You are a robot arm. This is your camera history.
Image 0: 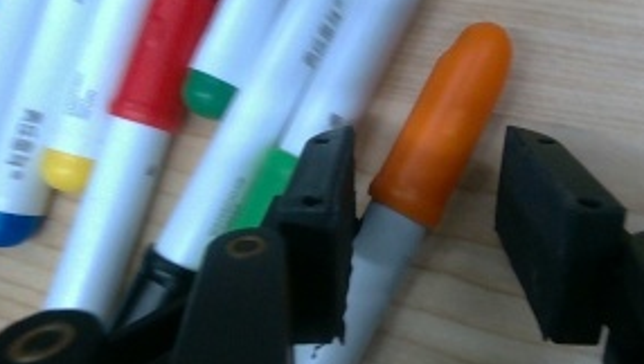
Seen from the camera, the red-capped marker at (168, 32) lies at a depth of 125 millimeters.
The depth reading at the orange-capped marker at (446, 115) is 103 millimeters.
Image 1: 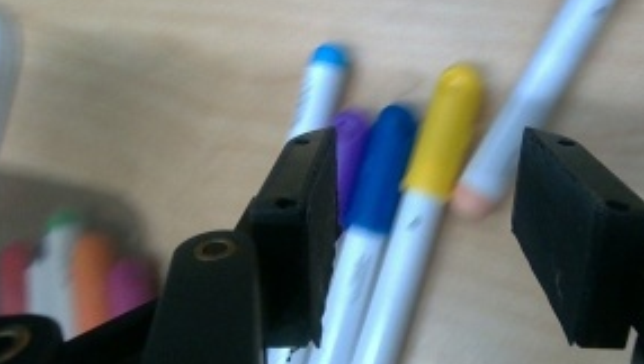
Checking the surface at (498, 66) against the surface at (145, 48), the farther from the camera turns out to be the surface at (145, 48).
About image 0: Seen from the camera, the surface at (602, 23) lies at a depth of 109 millimeters.
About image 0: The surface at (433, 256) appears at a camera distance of 115 millimeters.
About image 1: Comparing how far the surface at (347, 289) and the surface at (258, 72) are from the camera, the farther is the surface at (258, 72).
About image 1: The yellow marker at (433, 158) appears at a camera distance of 161 millimeters.
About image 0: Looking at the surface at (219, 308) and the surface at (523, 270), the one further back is the surface at (523, 270).
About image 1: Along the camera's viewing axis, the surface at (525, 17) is 165 millimeters out.
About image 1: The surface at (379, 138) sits 171 millimeters from the camera.
